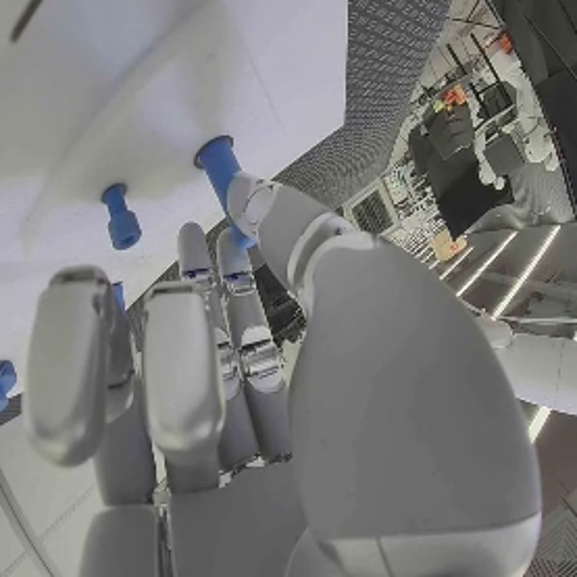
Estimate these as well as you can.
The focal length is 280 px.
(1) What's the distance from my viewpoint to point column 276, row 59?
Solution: 0.108m
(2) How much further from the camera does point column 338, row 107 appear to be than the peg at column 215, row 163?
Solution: 0.062m
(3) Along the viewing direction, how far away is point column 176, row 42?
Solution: 0.072m
